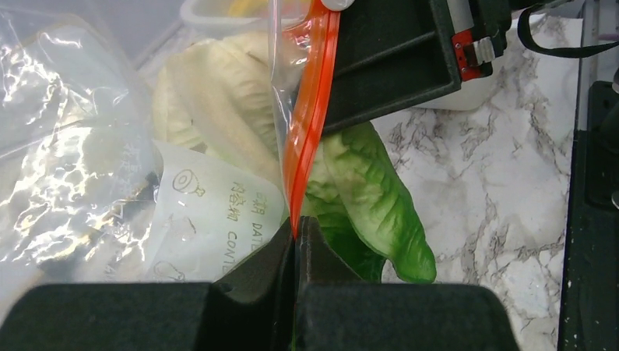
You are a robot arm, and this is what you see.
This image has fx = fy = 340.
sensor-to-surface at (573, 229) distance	344 millimetres
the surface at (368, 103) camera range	150 millimetres
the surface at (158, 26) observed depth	700 millimetres
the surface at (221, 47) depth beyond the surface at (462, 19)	21 millimetres
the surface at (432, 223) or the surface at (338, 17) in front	the surface at (338, 17)
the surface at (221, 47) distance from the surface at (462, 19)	103 millimetres
